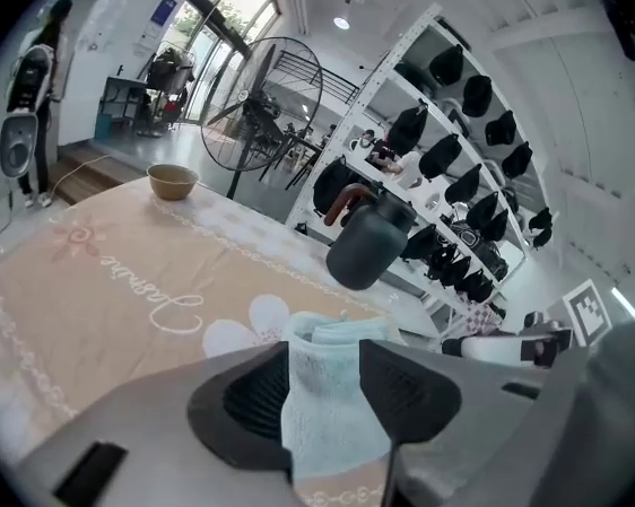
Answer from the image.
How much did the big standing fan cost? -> I can't tell the fan's price from a photo.
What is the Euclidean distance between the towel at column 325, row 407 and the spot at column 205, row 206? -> 43.8 cm
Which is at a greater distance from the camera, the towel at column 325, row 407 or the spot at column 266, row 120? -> the spot at column 266, row 120
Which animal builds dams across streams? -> The beaver.
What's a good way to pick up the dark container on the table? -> Hold it by its brown handle.
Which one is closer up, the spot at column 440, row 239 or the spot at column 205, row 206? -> the spot at column 205, row 206
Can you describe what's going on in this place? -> A gripper is holding a pale blue cloth over a table with a tan, flower-patterned cover, where a bowl and a dark pot-like container also sit. Behind it is a bright indoor space with a large fan and white shelves full of black items. A few people are in the background, and daylight comes in through glass doors.
